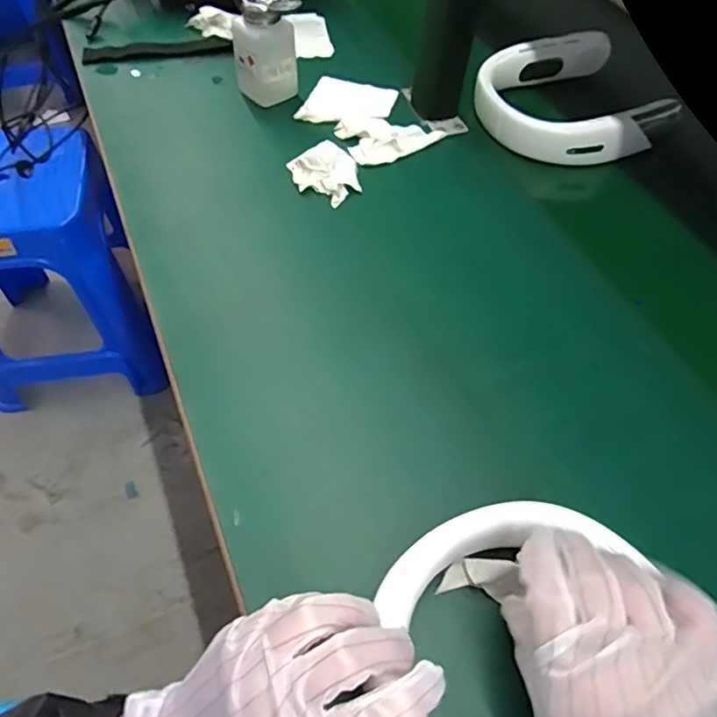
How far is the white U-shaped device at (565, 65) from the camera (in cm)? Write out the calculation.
Edges: (487, 132), (677, 99)
Real size ≈ 22.4 cm
Size in the image = √((677 − 487)² + (132 − 99)²) = 193 px
Focal length ≈ 560 px
Depth = focal length × real size ÷ size in the image = 560 × 22.4 ÷ 193 = 65.0 cm
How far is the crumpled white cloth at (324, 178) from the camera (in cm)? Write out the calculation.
Edges: (305, 151), (340, 205)
Real size ≈ 6.6 cm
Size in the image = √((340 − 305)² + (205 − 151)²) = 64 px
Depth = focal length × real size ÷ size in the image = 560 × 6.6 ÷ 64 = 57.8 cm
